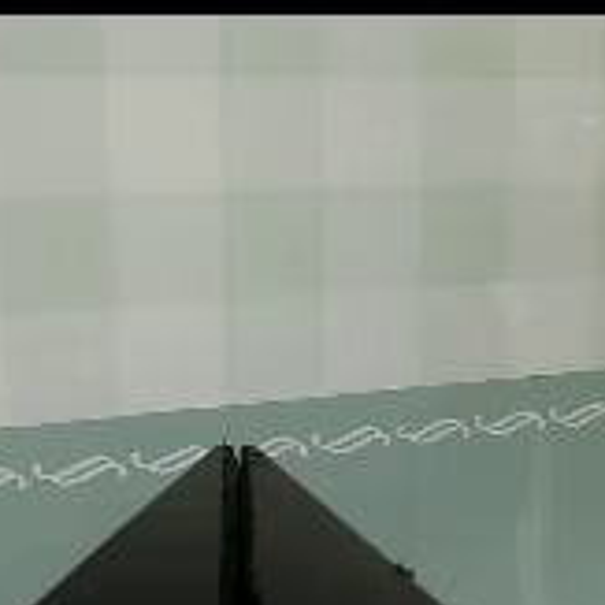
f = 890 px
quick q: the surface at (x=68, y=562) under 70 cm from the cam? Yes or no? yes
